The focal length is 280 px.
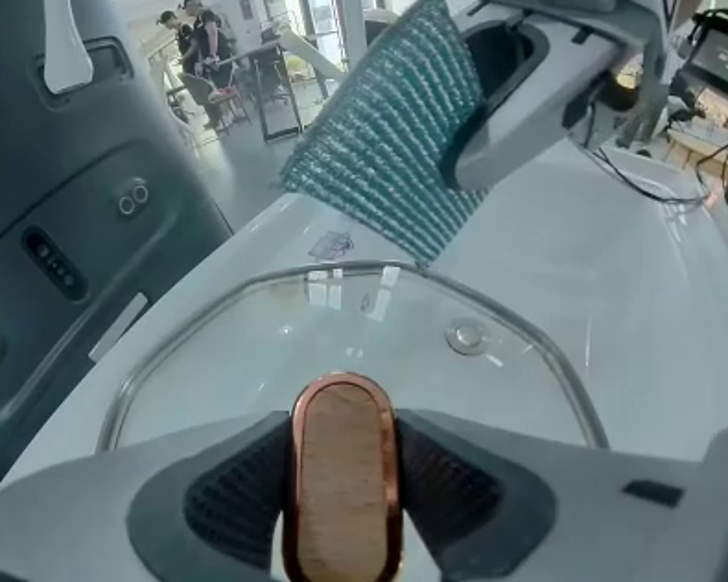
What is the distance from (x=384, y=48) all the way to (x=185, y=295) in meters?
0.21

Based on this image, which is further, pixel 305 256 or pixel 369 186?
pixel 305 256

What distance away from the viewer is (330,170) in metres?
0.09

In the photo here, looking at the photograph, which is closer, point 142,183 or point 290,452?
point 290,452

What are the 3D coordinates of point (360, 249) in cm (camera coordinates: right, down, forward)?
(-0.3, -3.8, 25.1)

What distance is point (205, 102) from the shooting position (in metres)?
2.33

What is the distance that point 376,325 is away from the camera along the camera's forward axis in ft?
0.67

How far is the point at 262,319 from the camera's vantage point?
0.660 feet

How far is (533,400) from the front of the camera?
164 mm

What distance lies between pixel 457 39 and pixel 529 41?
0.207 ft

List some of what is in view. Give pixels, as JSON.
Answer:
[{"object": "glass pot lid", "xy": [507, 363]}]

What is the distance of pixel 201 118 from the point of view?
8.013ft

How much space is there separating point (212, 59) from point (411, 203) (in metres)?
3.56

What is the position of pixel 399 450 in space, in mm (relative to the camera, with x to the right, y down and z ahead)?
(15, 66, 106)

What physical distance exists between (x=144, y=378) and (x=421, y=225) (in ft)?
0.70

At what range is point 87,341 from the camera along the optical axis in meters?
0.22

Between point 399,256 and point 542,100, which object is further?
point 399,256

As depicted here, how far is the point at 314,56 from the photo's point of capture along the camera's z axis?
0.469ft
